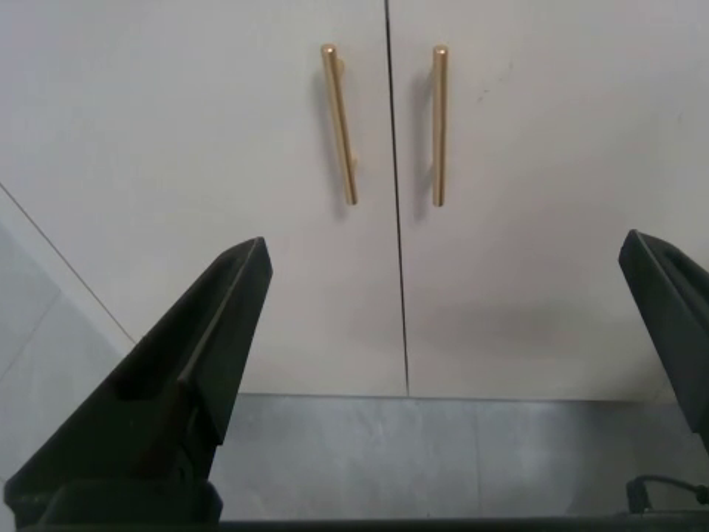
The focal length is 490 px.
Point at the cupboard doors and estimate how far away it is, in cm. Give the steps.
Position in the image: (383, 192)
Endpoints: (14, 198), (393, 198)
Size in the image = 393 − 14 = 379 px
True size ≈ 35.7 cm
Depth = focal length × true size ÷ size in the image = 490 × 35.7 ÷ 379 = 46.2 cm
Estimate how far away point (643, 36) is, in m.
0.327
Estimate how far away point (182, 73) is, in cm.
35.2
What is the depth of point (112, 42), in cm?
33.6
